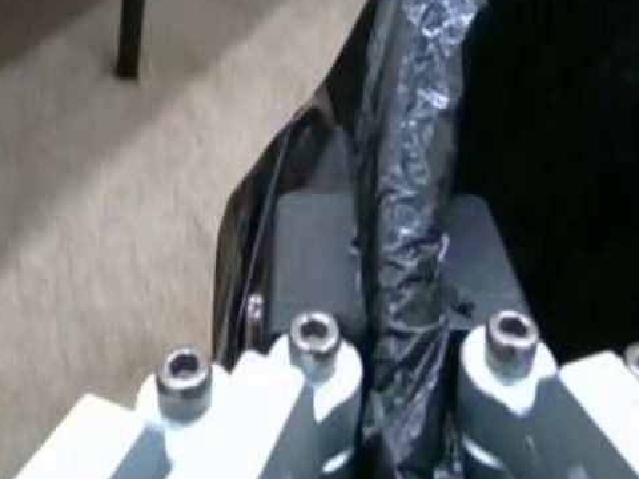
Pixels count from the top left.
How far away does the surface at (438, 389) sit from the point where this was shot, in mm?

92

How far away does the surface at (261, 434) sit from the point where this was shot, in mm?

78

How far away does the surface at (526, 411) sit from the point where this was shot, in mm?

88

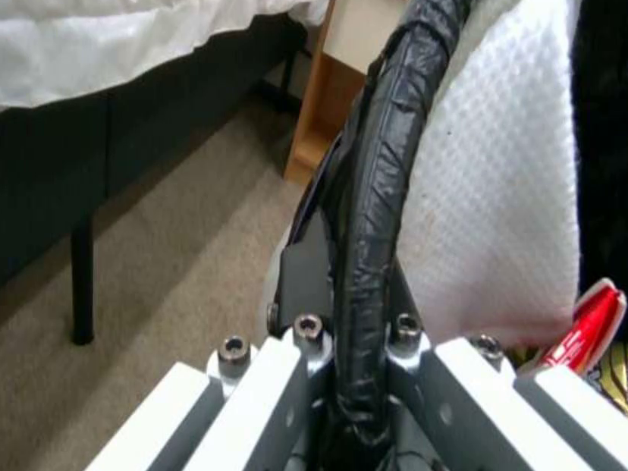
How far away does the surface at (116, 60) sit from the point where this was shot, in mm?

254

How far away does the surface at (5, 296) sit from the point where this was shot, in mm?

491

How far away does the surface at (254, 141) sit from the point where this was shot, in mm?

1077

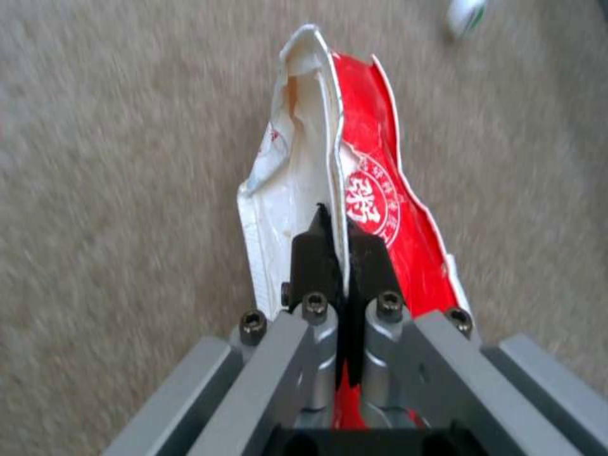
How far away does the surface at (449, 289) sit from the point where this was shot, in mm?

148

How far away does the surface at (137, 182) sit from the point where this was shot, in mm?

171

How far away does the surface at (574, 106) sit from the point where this was shot, in mm?

337

